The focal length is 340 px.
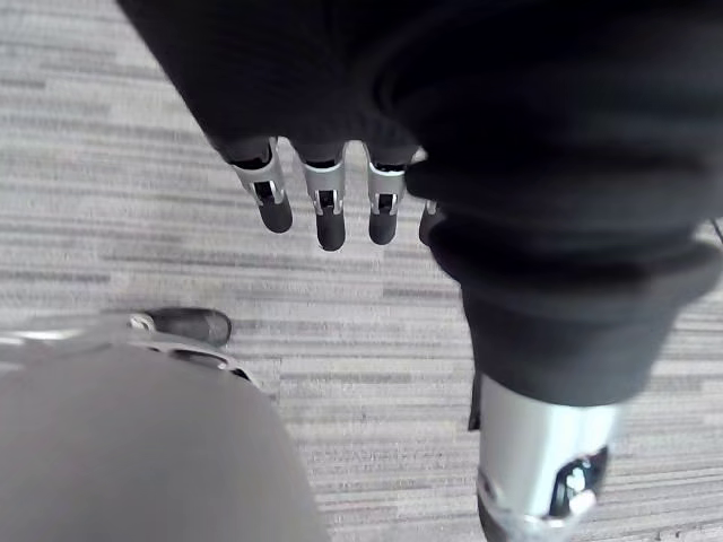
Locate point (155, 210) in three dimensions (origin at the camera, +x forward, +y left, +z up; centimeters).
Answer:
(53.1, 33.5, 11.1)

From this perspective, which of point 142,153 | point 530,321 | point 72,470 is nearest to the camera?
point 530,321

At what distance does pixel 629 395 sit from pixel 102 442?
0.678 feet

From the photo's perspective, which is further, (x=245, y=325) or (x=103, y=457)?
(x=245, y=325)

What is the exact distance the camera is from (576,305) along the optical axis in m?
0.059

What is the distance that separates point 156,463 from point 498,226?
182 millimetres

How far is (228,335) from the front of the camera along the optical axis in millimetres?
537

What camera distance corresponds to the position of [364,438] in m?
0.573

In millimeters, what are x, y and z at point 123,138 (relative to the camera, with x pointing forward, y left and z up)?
(531, 385, 225)

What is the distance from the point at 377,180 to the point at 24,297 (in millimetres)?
607

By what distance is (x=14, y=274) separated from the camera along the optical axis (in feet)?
1.594

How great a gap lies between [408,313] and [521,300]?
54.2 centimetres

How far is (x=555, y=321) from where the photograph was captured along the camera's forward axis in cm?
6.4

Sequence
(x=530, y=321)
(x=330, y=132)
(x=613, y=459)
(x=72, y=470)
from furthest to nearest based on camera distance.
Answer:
1. (x=613, y=459)
2. (x=72, y=470)
3. (x=330, y=132)
4. (x=530, y=321)

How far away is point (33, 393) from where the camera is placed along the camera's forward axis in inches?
7.22

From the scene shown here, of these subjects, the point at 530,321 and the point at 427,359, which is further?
the point at 427,359

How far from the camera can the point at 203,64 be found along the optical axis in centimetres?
7.2

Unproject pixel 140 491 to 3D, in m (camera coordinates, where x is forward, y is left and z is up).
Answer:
(0.143, 0.097, -0.089)

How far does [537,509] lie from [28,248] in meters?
0.686

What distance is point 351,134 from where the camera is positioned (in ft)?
0.307

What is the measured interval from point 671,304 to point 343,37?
72mm

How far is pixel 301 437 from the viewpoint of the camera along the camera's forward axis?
55.3 cm

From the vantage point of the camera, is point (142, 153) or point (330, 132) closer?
point (330, 132)
